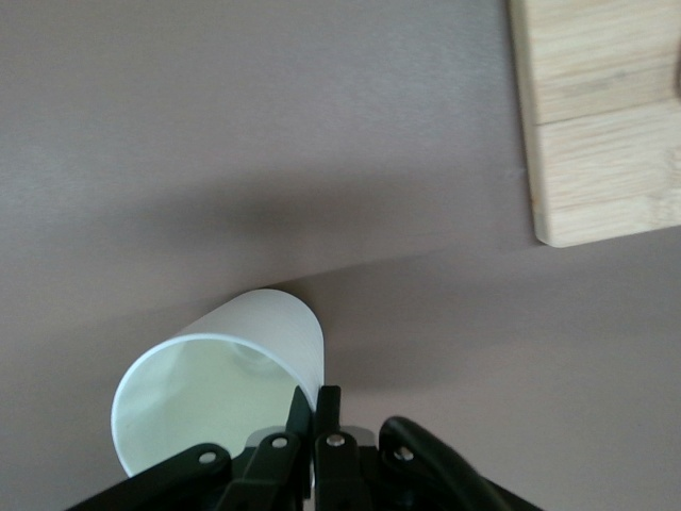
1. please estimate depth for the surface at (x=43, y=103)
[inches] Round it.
About 8 in
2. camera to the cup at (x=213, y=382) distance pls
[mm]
About 196 mm
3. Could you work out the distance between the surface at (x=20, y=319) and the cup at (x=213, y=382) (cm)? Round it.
About 12 cm
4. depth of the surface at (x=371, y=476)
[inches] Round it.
About 4 in
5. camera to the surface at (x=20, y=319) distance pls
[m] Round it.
About 0.22 m
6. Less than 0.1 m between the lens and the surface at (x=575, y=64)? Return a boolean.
False
